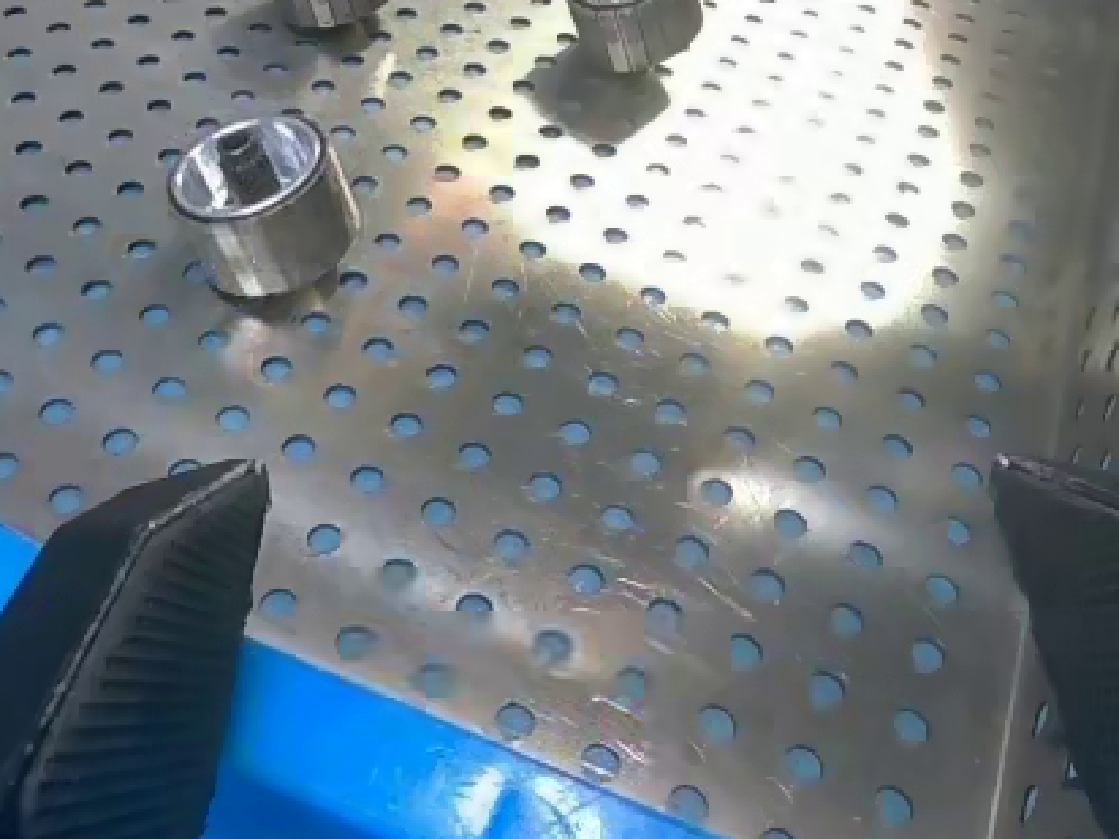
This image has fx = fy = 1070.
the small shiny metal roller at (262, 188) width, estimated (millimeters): 33
